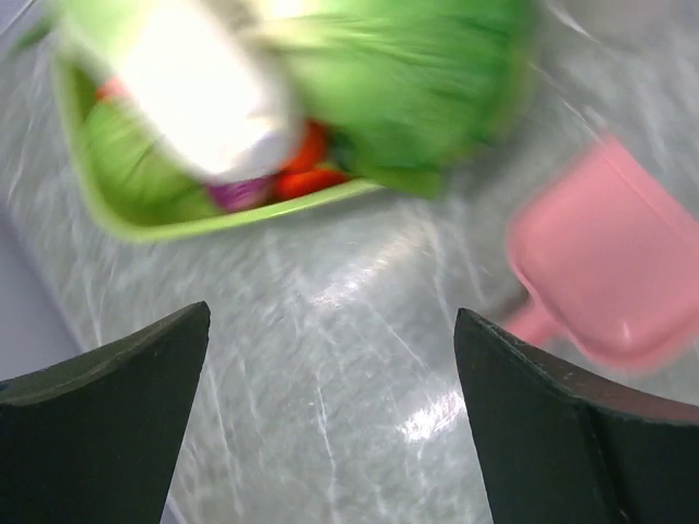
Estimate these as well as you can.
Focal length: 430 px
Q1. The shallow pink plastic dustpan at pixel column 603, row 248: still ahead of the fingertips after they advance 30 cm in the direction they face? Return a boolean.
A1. false

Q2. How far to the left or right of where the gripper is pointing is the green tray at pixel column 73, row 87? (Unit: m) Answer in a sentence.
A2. The horizontal offset in the image from the tool tip to the green tray at pixel column 73, row 87 is 0.224 m to the left.

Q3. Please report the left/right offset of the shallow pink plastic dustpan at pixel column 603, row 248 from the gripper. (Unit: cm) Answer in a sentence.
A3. Measured left/right from the fingertips, the shallow pink plastic dustpan at pixel column 603, row 248 sits 19.8 cm to the right.

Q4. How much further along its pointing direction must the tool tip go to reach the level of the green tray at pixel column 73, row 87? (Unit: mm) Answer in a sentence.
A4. The axial distance from the jaws to the green tray at pixel column 73, row 87 is 251 mm.

